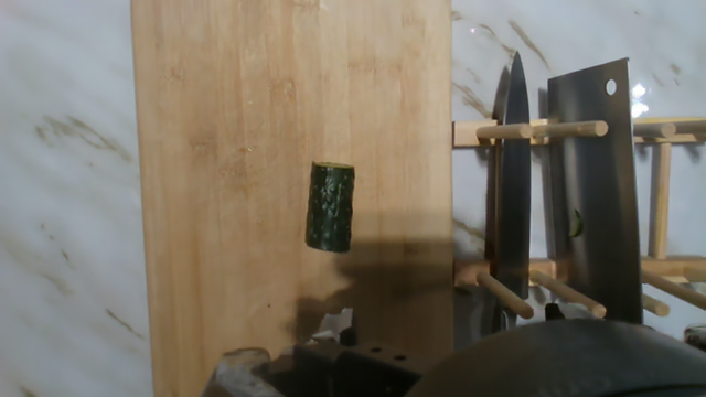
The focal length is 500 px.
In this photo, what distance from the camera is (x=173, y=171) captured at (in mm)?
374

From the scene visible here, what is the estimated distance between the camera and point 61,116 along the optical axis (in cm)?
38.4

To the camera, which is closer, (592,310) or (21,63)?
(592,310)

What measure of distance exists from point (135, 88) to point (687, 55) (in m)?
0.433

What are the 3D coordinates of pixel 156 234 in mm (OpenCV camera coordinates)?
(-154, 24, 378)

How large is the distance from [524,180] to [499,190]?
0.082ft

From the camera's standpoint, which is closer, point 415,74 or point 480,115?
point 415,74

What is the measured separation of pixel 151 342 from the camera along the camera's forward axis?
38.5cm

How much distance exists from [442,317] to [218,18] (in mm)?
283

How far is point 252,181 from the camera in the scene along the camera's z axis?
1.240 feet

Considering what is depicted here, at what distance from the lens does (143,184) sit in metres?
0.374

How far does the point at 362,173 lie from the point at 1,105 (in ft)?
0.918

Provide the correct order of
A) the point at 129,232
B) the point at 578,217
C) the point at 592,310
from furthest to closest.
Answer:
the point at 129,232, the point at 578,217, the point at 592,310

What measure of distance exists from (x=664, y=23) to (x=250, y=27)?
32.6 cm

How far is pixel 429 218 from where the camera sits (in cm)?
38.7

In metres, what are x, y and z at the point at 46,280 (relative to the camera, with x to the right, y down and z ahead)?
(-0.246, 0.062, 0.394)

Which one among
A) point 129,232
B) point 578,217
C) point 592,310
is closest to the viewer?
point 592,310

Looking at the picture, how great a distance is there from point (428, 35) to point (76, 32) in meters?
0.265

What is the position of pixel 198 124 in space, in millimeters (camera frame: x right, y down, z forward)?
(-121, -58, 372)

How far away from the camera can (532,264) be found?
0.401m

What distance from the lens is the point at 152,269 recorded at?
1.245ft

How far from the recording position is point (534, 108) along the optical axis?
1.322 feet

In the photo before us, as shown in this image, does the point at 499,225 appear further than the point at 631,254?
Yes
